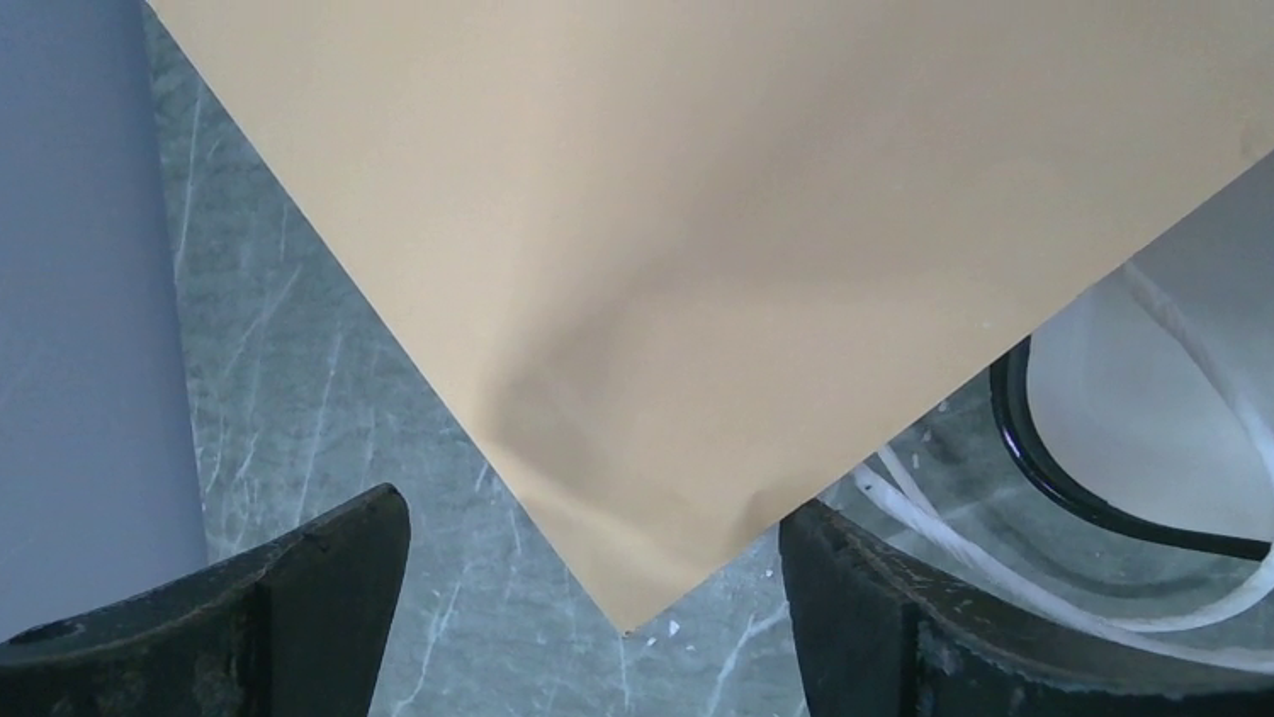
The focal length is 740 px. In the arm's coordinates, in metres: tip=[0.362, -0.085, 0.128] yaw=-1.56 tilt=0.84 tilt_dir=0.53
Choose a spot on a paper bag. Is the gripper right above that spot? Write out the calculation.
Paper bag: pixel (700, 220)
Going straight down, the gripper lands at: (608, 489)
Gap right in the picture ≈ 0.021 m
Gap up in the picture ≈ 0.055 m
Picture right, in the arm's axes = (cos(yaw), sin(yaw)) = (cos(-1.56), sin(-1.56)) = (0.011, -1.000)
Picture up, in the arm's axes = (-sin(yaw), cos(yaw)) = (1.000, 0.011)
Move = gap right * picture right + gap up * picture up = 0.021 * (0.011, -1.000) + 0.055 * (1.000, 0.011) = (0.055, -0.020) m
New position = tip + move = (0.362, -0.085) + (0.055, -0.020) = (0.417, -0.105) m
Length of the move = sqrt(0.055^2 + (-0.020)^2) = 0.059 m
Lined up (within 0.02 m)? 0.059 >= 0.02, so no
